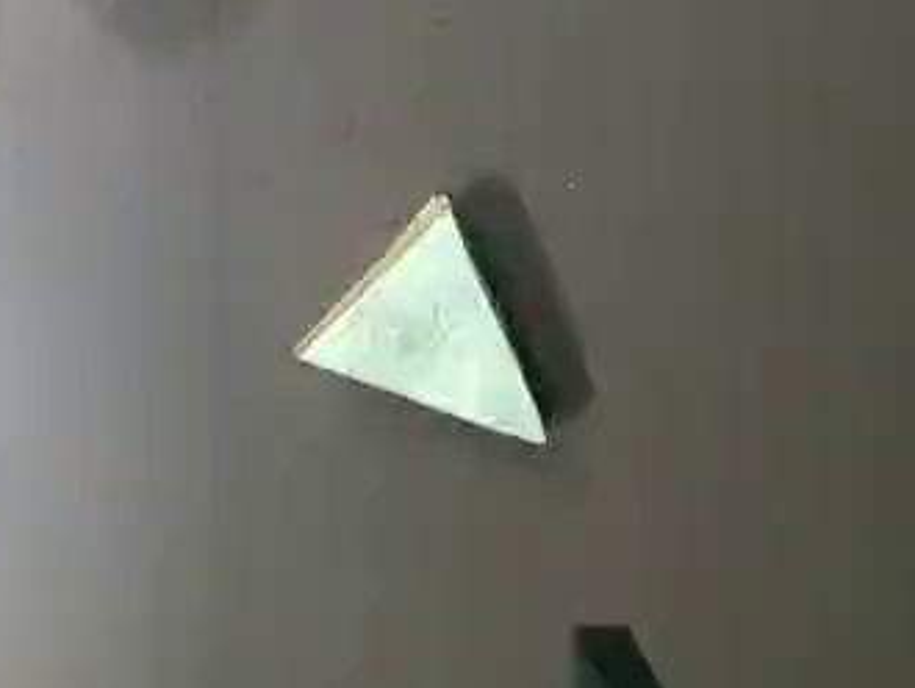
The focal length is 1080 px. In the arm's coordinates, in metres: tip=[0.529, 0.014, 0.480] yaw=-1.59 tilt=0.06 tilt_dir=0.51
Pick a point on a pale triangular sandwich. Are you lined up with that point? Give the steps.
Pale triangular sandwich: pixel (420, 334)
Spot straight below the gripper: (335, 307)
Offset right in the image ~ 0.046 m
Offset up in the image ~ -0.011 m
Image right, in the arm's axes = (cos(yaw), sin(yaw)) = (cos(-1.59), sin(-1.59)) = (-0.019, -1.000)
Image up, in the arm's axes = (-sin(yaw), cos(yaw)) = (1.000, -0.019)
Move = offset right * image right + offset up * image up = 0.046 * (-0.019, -1.000) + (-0.011) * (1.000, -0.019) = (-0.012, -0.046) m
New position = tip + move = (0.529, 0.014) + (-0.012, -0.046) = (0.517, -0.032) m
Length of the move = sqrt((-0.012)**2 + (-0.046)**2) = 0.048 m
Lined up (within 0.02 m)? 0.048 >= 0.02, so no
